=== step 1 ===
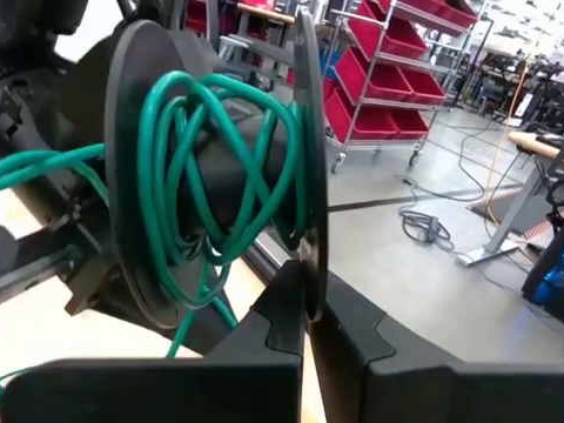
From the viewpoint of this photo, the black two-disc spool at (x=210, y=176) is ten centimetres away.
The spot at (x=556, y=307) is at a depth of two hundred one centimetres.
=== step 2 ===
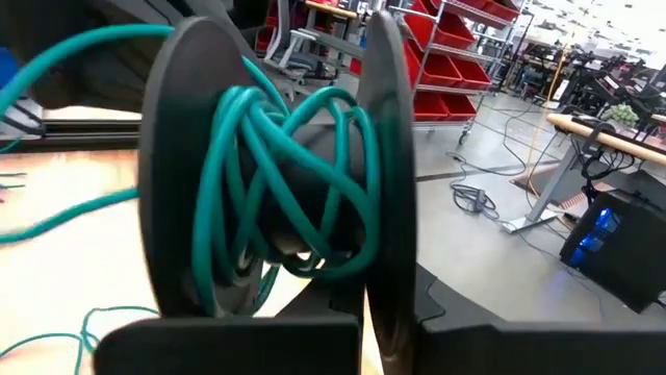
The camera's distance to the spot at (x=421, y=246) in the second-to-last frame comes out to two hundred thirty-four centimetres.
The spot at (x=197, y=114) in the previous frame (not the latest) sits nine centimetres from the camera.
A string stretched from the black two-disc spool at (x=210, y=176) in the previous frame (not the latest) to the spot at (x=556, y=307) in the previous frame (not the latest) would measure two hundred forty-five centimetres.
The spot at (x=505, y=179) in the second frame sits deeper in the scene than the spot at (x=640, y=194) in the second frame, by one hundred twenty-seven centimetres.
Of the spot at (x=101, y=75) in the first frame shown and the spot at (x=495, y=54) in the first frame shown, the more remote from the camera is the spot at (x=495, y=54) in the first frame shown.
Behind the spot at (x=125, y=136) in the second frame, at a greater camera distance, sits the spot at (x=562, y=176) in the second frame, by one hundred seventy centimetres.
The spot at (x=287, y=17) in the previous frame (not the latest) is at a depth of three hundred forty centimetres.
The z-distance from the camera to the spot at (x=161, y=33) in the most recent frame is ten centimetres.
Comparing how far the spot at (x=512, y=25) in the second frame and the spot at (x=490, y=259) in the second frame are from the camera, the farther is the spot at (x=512, y=25) in the second frame.
